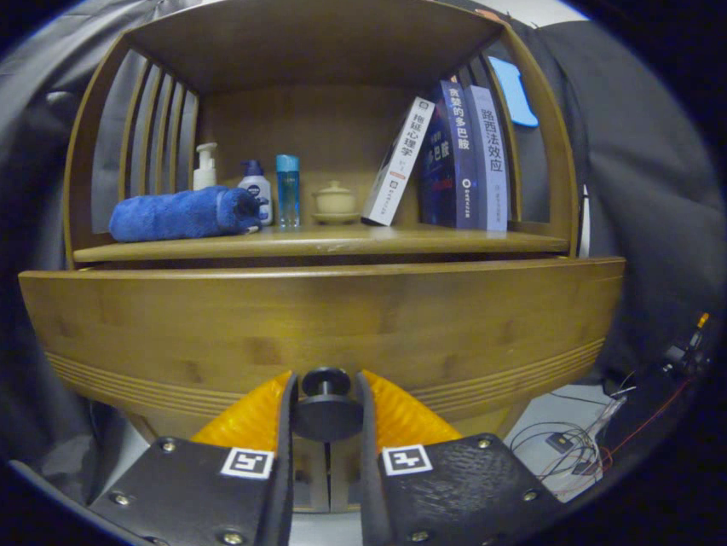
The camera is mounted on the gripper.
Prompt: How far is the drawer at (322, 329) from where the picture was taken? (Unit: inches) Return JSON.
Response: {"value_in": 5.9}

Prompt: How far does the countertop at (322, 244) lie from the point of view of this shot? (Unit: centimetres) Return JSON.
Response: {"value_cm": 20.3}

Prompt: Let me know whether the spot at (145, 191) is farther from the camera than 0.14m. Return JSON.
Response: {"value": true}

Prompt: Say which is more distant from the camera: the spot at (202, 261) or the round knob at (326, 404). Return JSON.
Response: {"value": "spot at (202, 261)"}

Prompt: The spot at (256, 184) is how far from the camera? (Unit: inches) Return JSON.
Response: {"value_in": 17.6}

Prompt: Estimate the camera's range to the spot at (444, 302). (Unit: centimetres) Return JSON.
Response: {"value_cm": 15.7}

